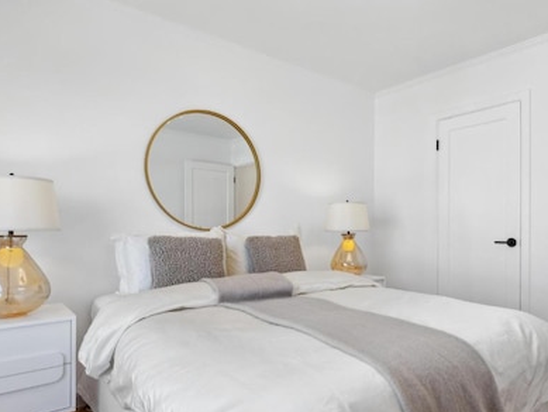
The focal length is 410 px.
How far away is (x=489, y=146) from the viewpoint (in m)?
3.18

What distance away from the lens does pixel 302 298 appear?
218 centimetres

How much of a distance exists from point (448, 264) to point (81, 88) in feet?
10.1

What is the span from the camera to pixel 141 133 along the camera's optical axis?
2.88 meters

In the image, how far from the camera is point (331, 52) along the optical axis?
334 cm

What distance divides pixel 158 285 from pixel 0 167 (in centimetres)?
108

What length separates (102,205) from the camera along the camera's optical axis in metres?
2.72

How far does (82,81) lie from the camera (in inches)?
106

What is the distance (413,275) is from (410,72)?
6.19ft

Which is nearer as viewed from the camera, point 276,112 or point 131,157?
point 131,157

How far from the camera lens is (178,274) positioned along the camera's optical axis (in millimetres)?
2370

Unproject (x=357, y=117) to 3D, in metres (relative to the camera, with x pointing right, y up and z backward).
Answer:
(0.86, 0.89, -4.11)

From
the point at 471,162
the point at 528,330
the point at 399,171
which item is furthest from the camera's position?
the point at 399,171

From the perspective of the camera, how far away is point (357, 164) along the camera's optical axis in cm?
407

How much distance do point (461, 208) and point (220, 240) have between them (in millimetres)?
2087

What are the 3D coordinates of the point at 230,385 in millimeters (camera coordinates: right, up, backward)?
(-109, -475, -1083)

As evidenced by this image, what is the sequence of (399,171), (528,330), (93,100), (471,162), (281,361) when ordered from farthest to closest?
1. (399,171)
2. (471,162)
3. (93,100)
4. (528,330)
5. (281,361)

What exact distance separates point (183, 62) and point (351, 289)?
198 cm

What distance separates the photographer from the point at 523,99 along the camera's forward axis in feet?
9.68

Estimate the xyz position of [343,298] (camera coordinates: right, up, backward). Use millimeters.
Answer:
(386, -506, -2185)

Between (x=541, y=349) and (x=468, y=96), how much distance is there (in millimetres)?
2445

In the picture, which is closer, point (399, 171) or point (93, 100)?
point (93, 100)
